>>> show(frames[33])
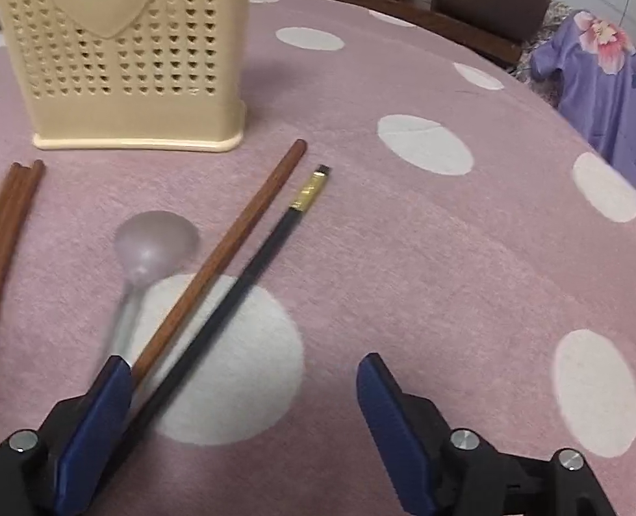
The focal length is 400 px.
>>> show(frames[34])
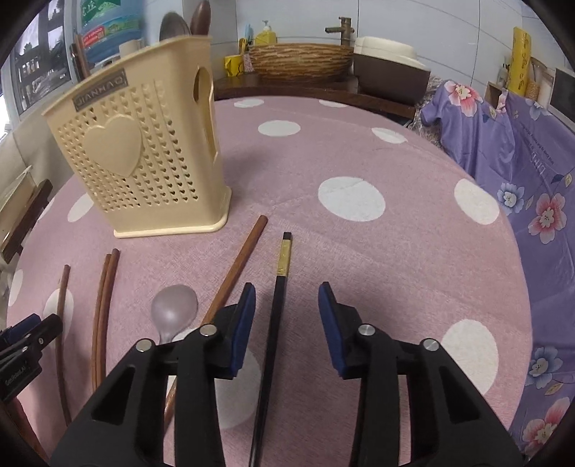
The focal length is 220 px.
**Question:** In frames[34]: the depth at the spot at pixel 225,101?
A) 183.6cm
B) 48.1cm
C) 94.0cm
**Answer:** B) 48.1cm

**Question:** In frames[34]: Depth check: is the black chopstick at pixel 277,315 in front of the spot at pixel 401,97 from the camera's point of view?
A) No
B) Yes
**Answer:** B) Yes

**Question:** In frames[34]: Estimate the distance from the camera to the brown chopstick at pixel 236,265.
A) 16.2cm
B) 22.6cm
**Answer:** A) 16.2cm

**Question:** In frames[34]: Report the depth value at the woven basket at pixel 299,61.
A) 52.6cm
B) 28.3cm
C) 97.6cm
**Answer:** A) 52.6cm

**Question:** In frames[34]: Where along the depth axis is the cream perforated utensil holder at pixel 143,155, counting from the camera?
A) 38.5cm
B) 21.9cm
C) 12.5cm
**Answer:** C) 12.5cm

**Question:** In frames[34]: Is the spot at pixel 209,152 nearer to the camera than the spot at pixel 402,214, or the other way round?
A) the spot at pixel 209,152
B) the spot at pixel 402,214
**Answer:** A) the spot at pixel 209,152

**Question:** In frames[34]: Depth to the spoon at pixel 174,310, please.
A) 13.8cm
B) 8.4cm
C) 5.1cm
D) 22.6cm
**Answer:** A) 13.8cm

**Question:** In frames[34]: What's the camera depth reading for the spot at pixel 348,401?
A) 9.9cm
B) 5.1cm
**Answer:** A) 9.9cm

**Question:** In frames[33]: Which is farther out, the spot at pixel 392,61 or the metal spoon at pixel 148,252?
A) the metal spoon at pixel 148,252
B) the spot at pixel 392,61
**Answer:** B) the spot at pixel 392,61

